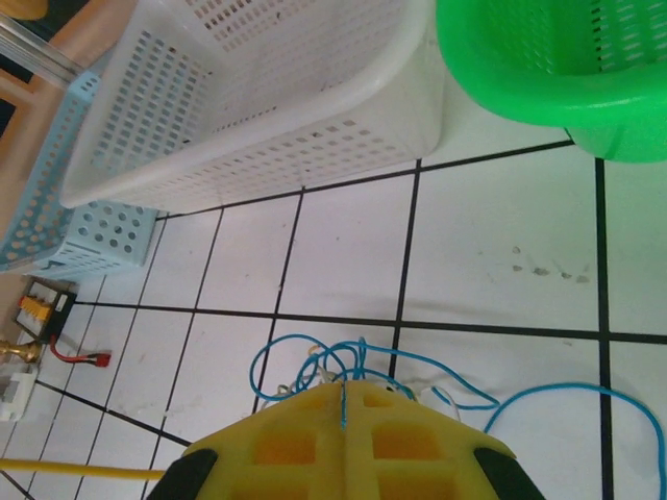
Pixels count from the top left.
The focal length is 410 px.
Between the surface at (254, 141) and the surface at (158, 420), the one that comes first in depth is the surface at (254, 141).
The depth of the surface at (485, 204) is 22.9 cm.
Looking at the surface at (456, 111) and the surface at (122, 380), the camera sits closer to the surface at (456, 111).
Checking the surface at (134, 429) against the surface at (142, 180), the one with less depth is the surface at (142, 180).
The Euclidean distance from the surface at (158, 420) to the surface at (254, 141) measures 25.5 cm.
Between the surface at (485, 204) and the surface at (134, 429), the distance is 33.3 cm.
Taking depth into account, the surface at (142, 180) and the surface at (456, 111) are 20.5 cm apart.
